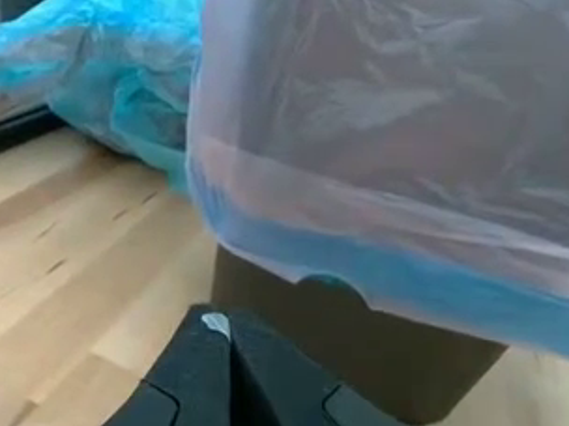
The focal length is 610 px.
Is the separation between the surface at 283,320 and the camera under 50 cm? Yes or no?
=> Yes.
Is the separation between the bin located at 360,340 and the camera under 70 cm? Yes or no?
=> Yes.
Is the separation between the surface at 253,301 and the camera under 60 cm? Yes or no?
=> Yes.
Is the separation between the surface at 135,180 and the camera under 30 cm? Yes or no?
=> No.
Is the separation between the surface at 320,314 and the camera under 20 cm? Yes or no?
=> No.
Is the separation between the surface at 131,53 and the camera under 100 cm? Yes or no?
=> Yes.
